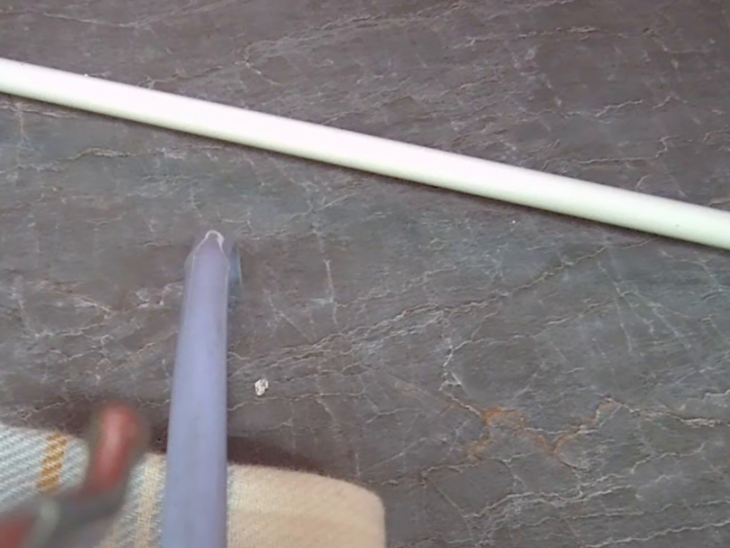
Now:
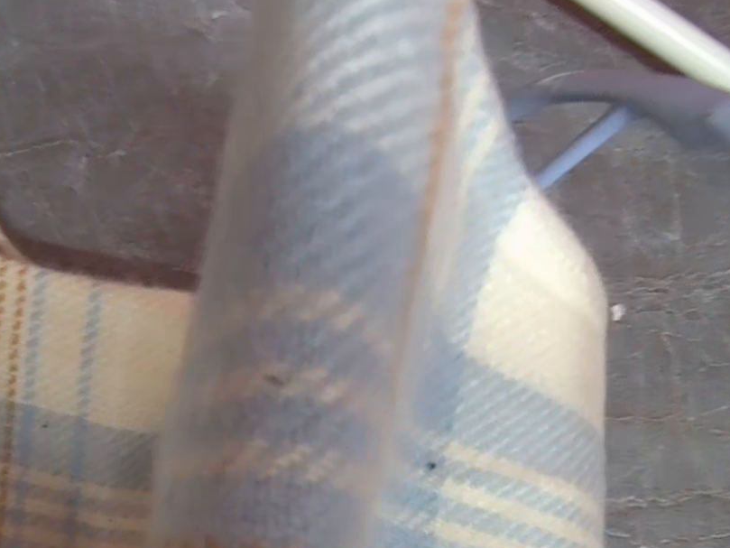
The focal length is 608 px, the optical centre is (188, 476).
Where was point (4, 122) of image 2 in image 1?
out of view
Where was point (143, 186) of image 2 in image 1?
out of view
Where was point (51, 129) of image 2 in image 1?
out of view
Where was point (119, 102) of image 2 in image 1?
out of view
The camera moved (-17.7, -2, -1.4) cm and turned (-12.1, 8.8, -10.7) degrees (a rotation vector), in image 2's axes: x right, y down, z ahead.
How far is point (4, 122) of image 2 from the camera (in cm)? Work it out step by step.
In image 1: out of view, so can't triangulate
Depth by eye ≈ 20.8 cm
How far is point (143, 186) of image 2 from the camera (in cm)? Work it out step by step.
In image 1: out of view, so can't triangulate
Depth by eye ≈ 21.5 cm
